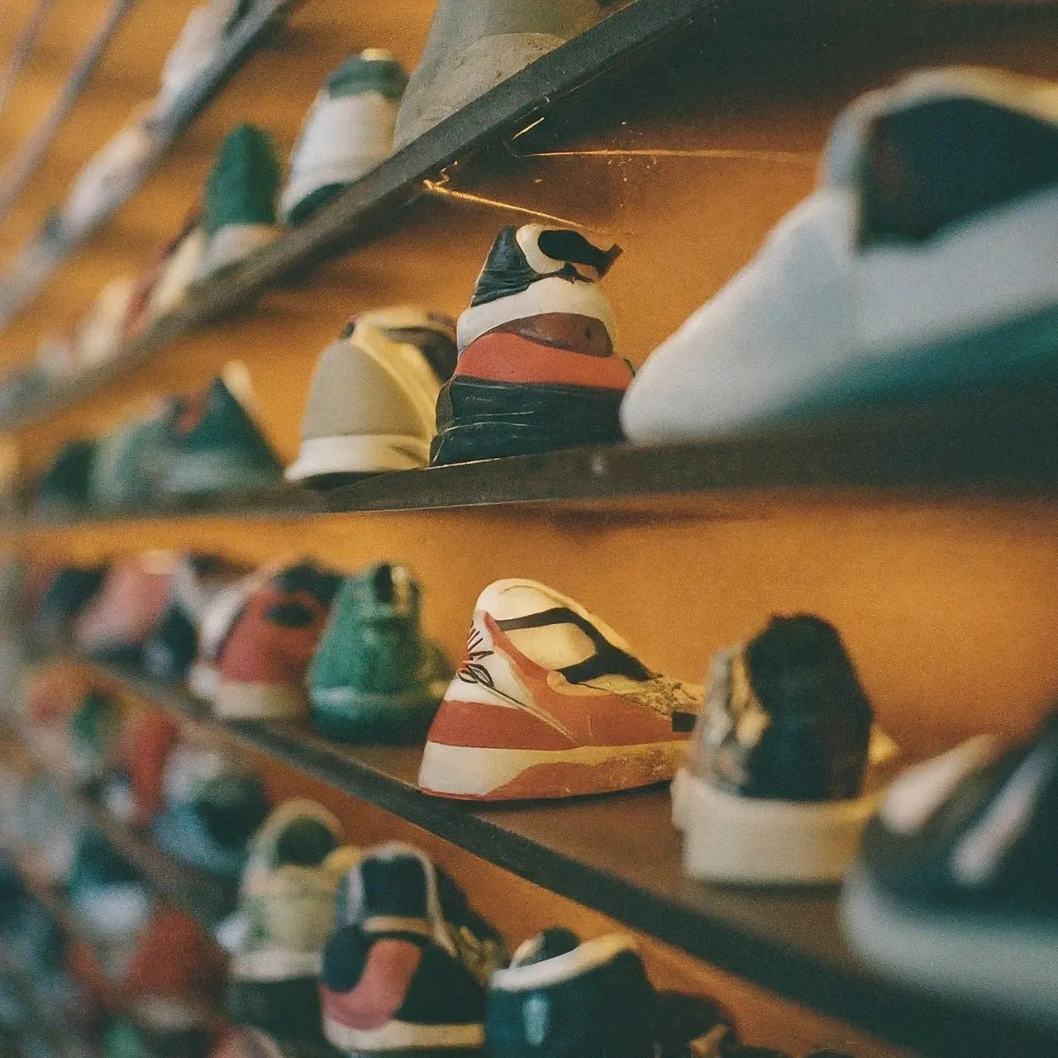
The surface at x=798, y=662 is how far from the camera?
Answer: 812 millimeters
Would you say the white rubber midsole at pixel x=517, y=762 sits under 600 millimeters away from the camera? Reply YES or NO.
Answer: NO
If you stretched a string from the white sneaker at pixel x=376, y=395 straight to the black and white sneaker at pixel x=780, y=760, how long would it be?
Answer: 439 millimeters
